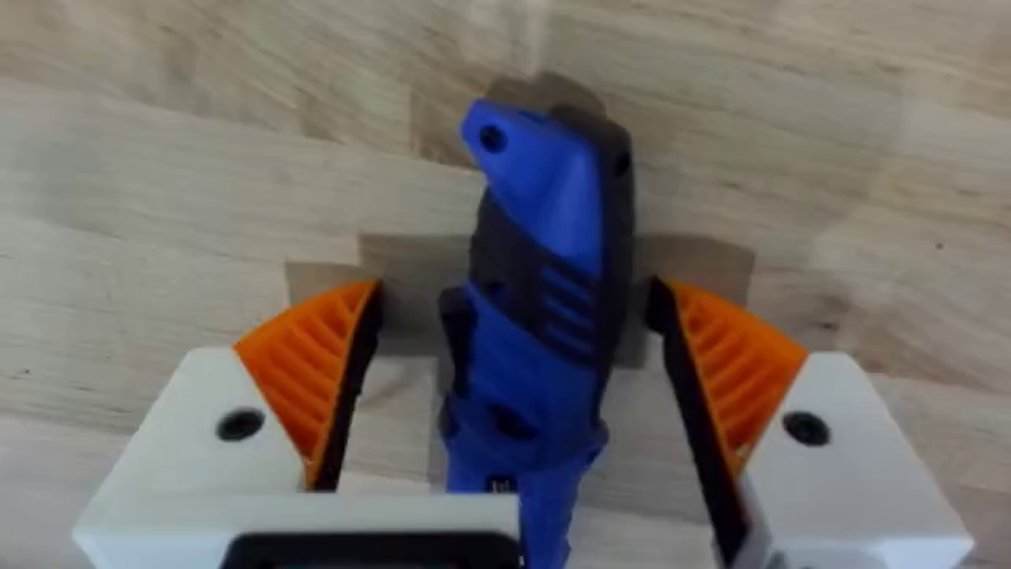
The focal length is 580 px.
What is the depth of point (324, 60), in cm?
17.5
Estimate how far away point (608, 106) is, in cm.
17.6
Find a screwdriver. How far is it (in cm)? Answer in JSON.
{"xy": [537, 316], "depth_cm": 17.5}
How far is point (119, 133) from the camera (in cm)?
18.6
